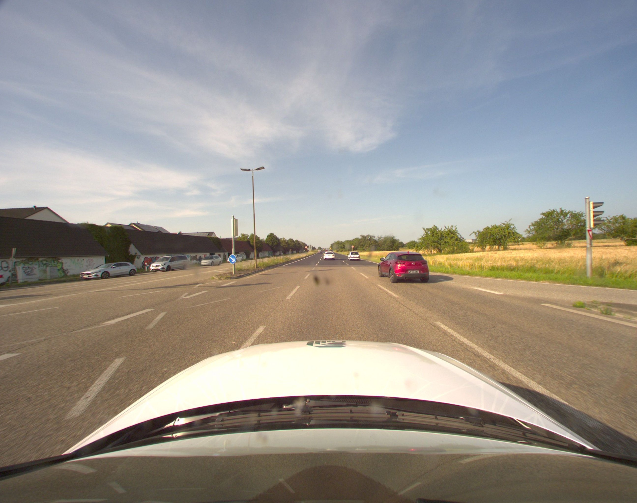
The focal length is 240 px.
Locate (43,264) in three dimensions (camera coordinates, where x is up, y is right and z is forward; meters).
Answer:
(-1.49, -28.58, 24.34)

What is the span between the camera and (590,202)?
10178 millimetres

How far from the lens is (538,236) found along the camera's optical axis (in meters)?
41.7

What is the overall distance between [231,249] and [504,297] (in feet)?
239

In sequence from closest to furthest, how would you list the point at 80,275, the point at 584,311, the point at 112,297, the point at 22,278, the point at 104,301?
the point at 584,311
the point at 104,301
the point at 112,297
the point at 22,278
the point at 80,275

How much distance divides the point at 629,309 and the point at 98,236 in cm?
4678

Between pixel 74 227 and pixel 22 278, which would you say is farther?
pixel 74 227

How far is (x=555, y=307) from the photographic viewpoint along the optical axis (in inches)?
244

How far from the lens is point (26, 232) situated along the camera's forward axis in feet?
79.9

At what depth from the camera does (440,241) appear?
131ft

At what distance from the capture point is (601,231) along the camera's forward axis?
38514mm

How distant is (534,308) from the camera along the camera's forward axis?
6074 millimetres

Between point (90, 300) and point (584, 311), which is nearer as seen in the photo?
point (584, 311)

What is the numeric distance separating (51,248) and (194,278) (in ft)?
77.5

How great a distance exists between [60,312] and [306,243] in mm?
62329

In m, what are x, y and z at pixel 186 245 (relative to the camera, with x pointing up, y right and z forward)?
(0.98, -29.23, 51.06)

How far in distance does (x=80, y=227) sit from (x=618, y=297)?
46804 mm

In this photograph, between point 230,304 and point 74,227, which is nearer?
point 230,304

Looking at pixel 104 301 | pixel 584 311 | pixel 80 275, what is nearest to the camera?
pixel 584 311

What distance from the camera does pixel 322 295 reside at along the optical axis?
8.33 metres

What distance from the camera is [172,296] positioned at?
28.7ft

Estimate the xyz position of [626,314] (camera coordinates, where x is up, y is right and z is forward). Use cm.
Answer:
(-139, 665, 522)

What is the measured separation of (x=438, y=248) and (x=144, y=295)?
4023 centimetres
